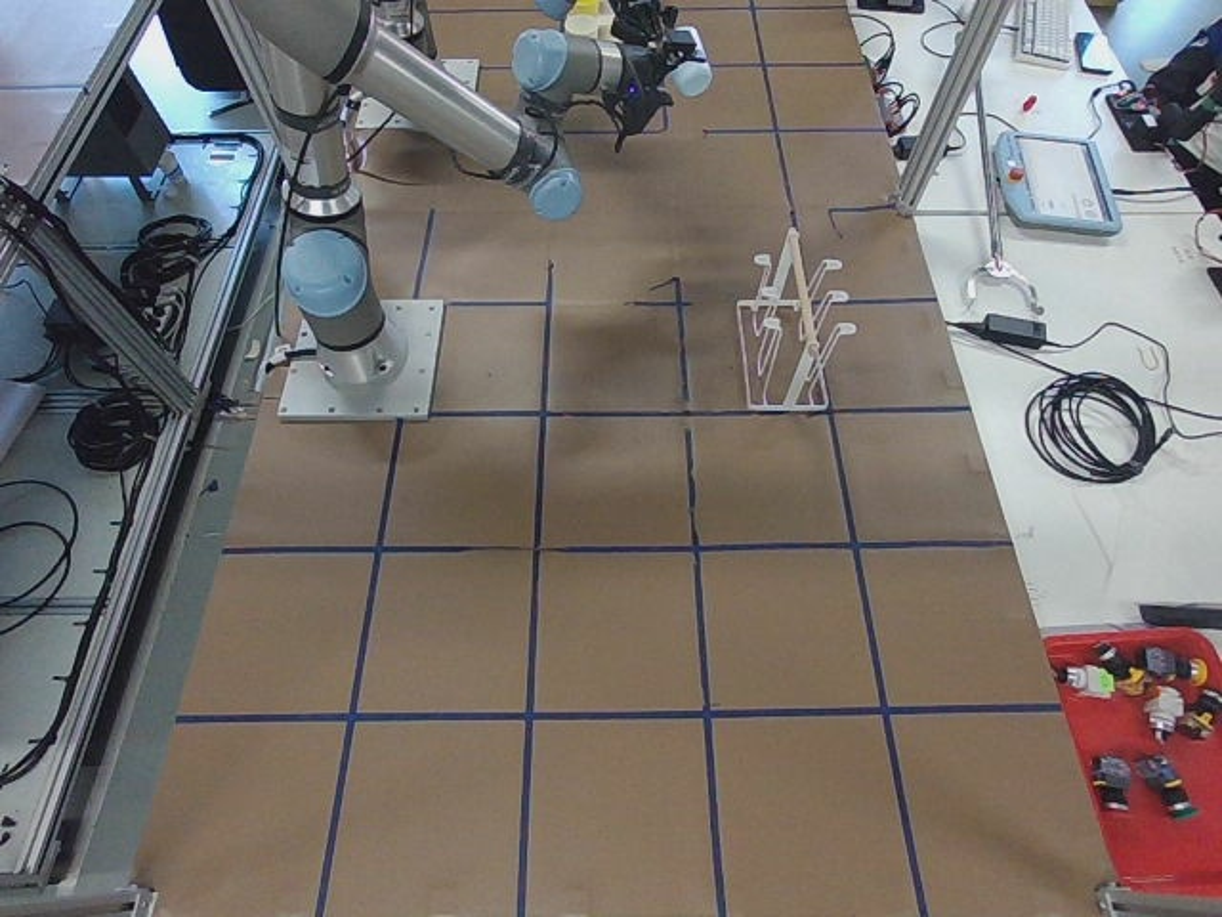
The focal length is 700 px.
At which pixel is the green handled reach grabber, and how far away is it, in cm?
(997, 266), 141.2 cm
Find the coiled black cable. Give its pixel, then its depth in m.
(1095, 426), 1.235 m
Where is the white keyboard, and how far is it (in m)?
(1041, 39), 1.769 m
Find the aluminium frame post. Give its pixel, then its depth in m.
(980, 39), 1.101 m
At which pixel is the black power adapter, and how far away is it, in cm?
(1007, 329), 133.2 cm
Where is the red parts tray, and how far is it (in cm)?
(1127, 694), 100.8 cm
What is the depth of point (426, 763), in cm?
91.8
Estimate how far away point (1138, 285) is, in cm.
140.3
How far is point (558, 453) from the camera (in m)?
1.145
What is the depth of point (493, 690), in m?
0.960
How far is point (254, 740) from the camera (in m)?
0.932
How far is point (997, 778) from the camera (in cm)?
89.9
